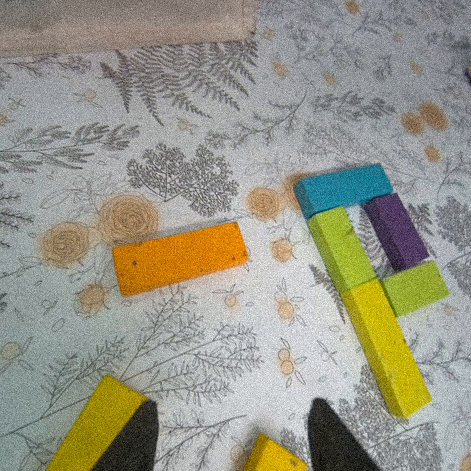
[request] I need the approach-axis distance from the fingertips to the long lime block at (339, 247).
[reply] About 13.8cm along the axis.
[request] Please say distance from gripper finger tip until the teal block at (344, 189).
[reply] It measures 20.4cm.
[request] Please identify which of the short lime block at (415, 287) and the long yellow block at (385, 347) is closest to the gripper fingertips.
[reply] The long yellow block is the nearer one.
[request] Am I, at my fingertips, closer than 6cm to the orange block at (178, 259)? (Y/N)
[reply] N.
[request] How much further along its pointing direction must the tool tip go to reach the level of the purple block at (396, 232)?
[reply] 16.2cm from the fingertips.
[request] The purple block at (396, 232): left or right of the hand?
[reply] right
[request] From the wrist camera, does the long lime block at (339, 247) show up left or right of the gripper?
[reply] I'm going with right.
